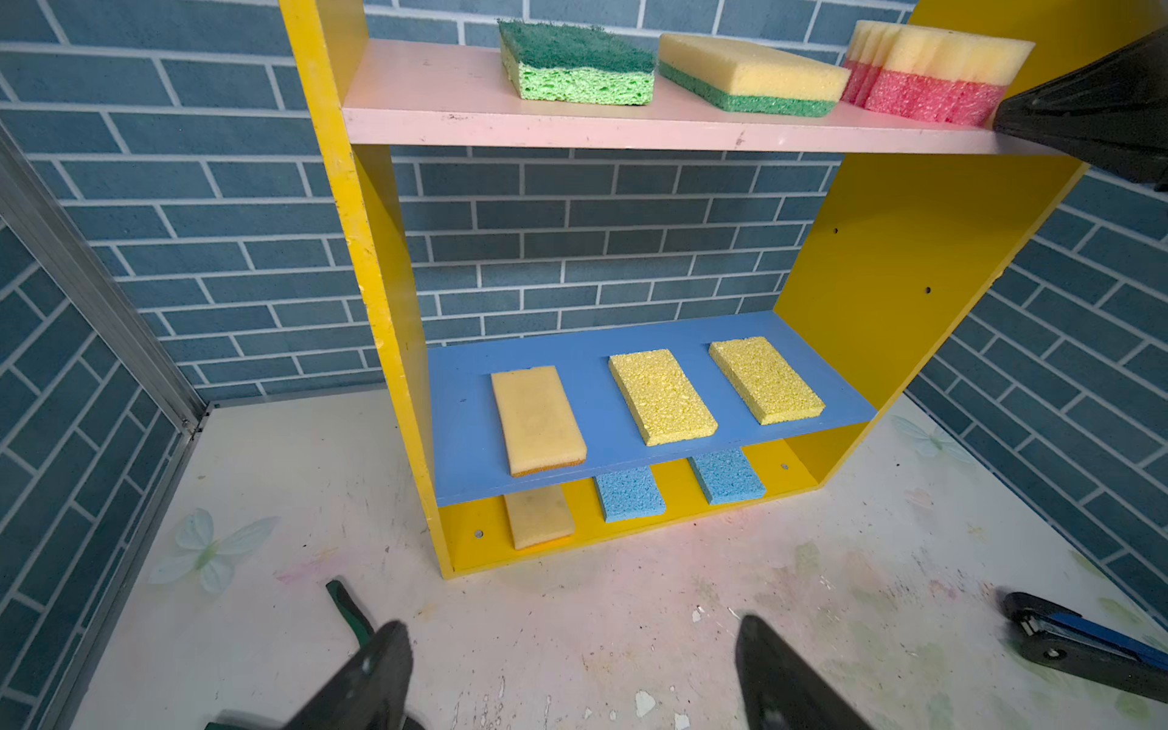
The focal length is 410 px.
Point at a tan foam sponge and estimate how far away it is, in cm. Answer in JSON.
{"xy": [541, 432], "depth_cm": 38.3}
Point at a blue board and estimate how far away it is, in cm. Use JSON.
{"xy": [472, 475], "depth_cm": 37.1}
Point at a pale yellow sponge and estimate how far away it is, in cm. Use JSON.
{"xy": [671, 414], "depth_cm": 42.0}
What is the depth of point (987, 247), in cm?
35.1
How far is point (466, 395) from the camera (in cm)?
43.7
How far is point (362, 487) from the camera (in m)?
0.52
